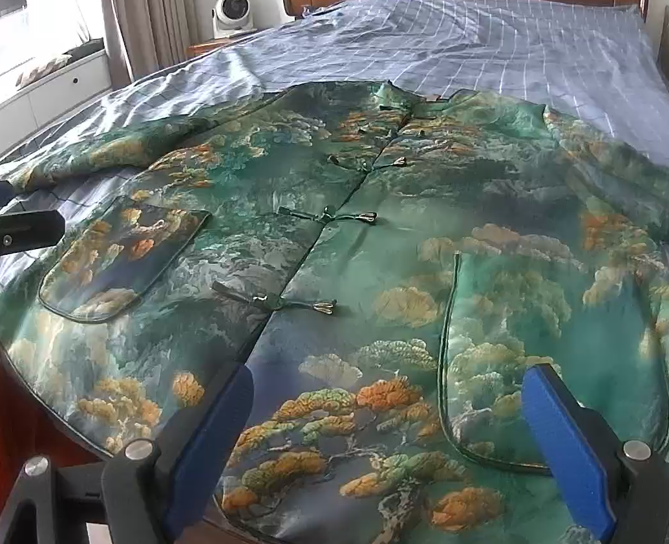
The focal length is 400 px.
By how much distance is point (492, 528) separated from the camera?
136 millimetres

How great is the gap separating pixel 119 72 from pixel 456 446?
2.44m

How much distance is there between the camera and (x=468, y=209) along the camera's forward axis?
0.29 meters

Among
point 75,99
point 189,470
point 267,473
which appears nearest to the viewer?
point 189,470

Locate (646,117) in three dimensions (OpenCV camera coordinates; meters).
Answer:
(0.577, -0.292, 0.534)

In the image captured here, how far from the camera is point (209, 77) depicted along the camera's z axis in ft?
2.77

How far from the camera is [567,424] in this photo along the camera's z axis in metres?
0.08

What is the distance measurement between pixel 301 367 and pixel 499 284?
0.421 feet

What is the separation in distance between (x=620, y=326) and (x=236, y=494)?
0.751 feet

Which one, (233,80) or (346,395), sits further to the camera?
(233,80)

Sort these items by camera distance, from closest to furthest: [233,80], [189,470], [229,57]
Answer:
[189,470], [233,80], [229,57]

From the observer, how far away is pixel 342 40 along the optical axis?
3.582ft

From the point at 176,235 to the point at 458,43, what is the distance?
1.18 metres

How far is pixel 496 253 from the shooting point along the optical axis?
251 millimetres

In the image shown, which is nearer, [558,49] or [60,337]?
[60,337]

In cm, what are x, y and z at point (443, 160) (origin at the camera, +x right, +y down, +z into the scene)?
(10.5, -10.9, 36.9)

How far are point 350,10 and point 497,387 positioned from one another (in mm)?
1688

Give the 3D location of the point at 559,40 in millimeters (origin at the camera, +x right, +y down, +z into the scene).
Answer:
(814, -871, 1121)

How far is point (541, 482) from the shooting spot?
0.481ft

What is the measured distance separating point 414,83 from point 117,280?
0.62m

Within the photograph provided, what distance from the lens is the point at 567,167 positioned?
1.104ft

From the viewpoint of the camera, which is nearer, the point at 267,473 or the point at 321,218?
the point at 267,473

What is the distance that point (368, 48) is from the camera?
1.00 m
